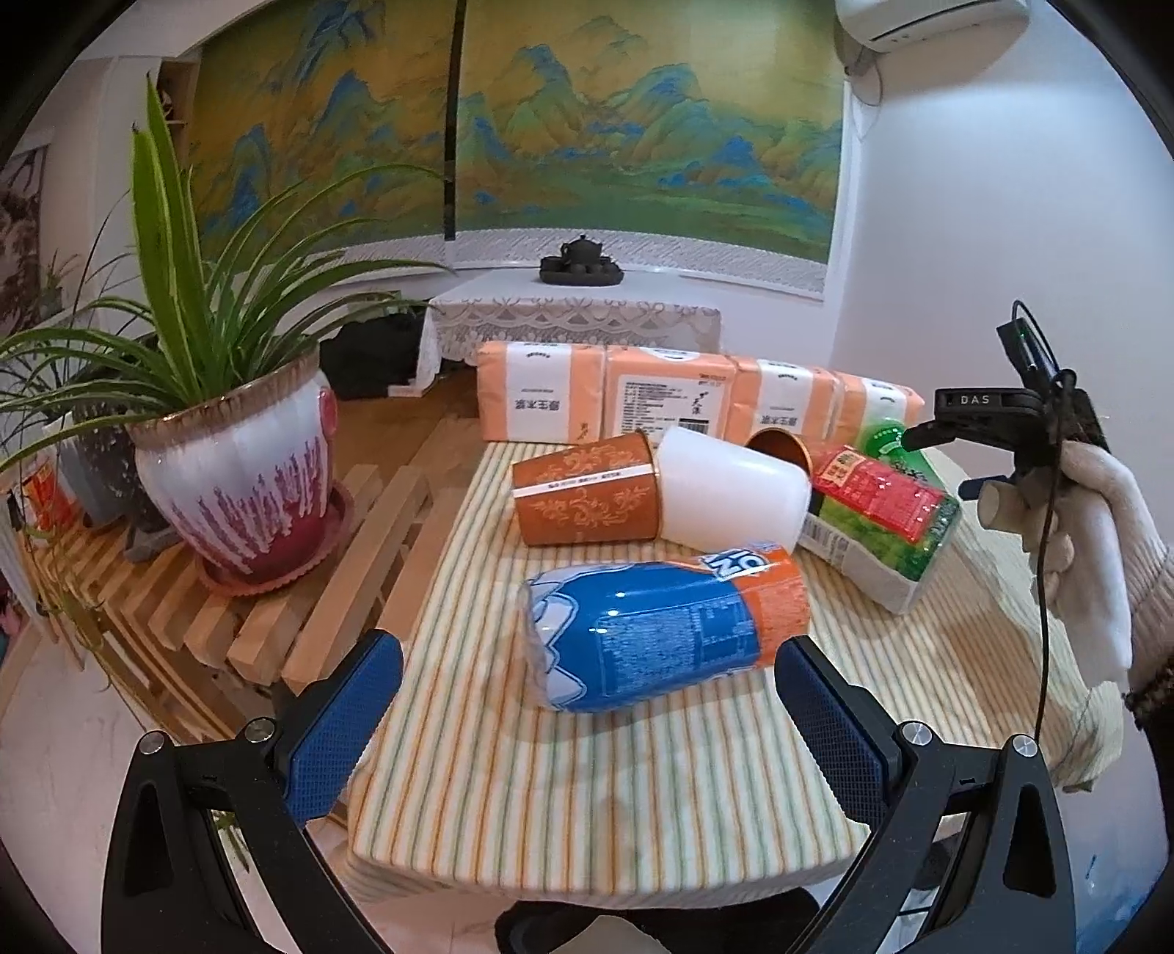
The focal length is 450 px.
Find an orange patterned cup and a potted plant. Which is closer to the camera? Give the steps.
Orange patterned cup: pixel (596, 492), depth ≈ 26.6 cm
Potted plant: pixel (230, 415), depth ≈ 18.9 cm
Depths: 18.9 < 26.6
Closer: potted plant
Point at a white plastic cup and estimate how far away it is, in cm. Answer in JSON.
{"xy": [723, 494], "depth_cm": 25.7}
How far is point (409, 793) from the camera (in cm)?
15.7
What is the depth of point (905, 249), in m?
1.097
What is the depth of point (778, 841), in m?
0.142
